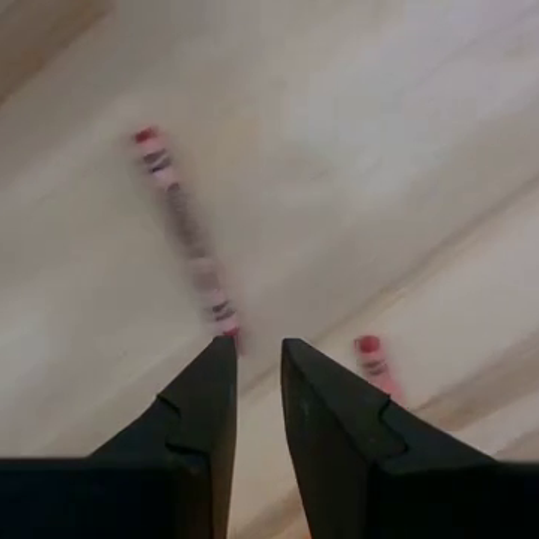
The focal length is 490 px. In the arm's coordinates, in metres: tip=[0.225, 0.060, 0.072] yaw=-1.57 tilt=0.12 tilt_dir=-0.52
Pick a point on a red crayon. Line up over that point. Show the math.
Red crayon: pixel (186, 231)
Spot straight below the gripper: (231, 272)
Offset right in the image ≈ -0.017 m
Offset up in the image ≈ 0.017 m
Image right, in the arm's axes = (cos(yaw), sin(yaw)) = (cos(-1.57), sin(-1.57)) = (0.001, -1.000)
Image up, in the arm's axes = (-sin(yaw), cos(yaw)) = (1.000, 0.001)
Move = offset right · image right + offset up · image up = -0.017 · (0.001, -1.000) + 0.017 · (1.000, 0.001) = (0.017, 0.017) m
New position = tip + move = (0.225, 0.060) + (0.017, 0.017) = (0.242, 0.077) m
Distance to move = √(0.017² + 0.017²) = 0.024 m
Lined up to begin with (within 0.02 m)? 0.024 ≥ 0.02, so no
